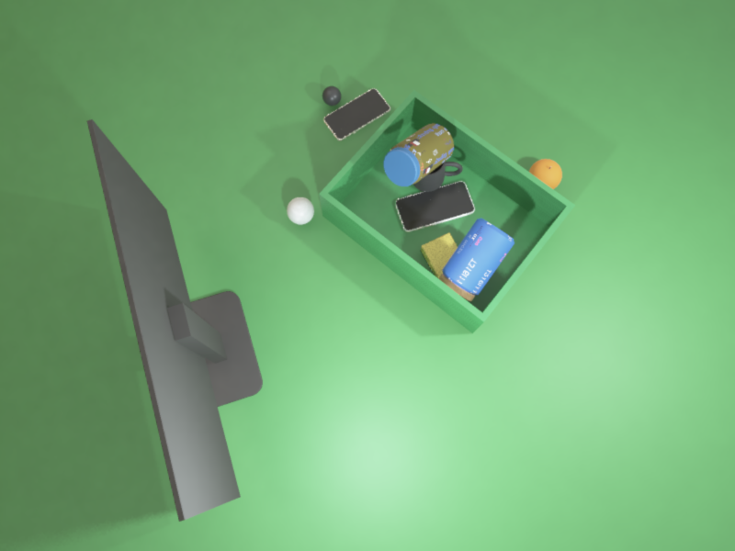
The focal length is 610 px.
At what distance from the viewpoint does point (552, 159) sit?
4.434 feet

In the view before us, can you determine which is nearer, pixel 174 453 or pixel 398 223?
pixel 174 453

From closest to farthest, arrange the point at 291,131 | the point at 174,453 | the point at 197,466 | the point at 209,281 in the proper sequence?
the point at 174,453, the point at 197,466, the point at 209,281, the point at 291,131

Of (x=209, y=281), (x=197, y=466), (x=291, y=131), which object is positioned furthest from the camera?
(x=291, y=131)

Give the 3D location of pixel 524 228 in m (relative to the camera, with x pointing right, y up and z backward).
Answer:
(0.333, 0.101, -1.304)

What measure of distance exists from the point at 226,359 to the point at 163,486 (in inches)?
10.29

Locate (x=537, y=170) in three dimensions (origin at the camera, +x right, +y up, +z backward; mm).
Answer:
(355, 220, -1283)

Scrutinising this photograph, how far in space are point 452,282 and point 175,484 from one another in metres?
0.625

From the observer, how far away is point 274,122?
137.0 centimetres

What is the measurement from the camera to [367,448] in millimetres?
1182

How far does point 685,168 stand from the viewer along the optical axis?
53.09 inches

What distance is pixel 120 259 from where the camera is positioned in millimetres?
825

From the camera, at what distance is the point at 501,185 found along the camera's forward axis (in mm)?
1306

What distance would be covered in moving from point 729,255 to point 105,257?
4.312 ft

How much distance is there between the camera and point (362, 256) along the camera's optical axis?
1.287m

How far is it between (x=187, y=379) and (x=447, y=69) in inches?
35.81

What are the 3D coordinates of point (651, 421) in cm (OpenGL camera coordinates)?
(55.7, -28.7, -120.1)

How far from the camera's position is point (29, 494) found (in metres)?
1.154

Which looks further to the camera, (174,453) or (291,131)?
(291,131)

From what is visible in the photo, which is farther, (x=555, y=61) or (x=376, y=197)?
(x=555, y=61)

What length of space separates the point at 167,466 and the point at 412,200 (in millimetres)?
763

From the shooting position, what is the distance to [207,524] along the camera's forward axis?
1.143 metres

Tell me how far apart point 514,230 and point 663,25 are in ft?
2.116
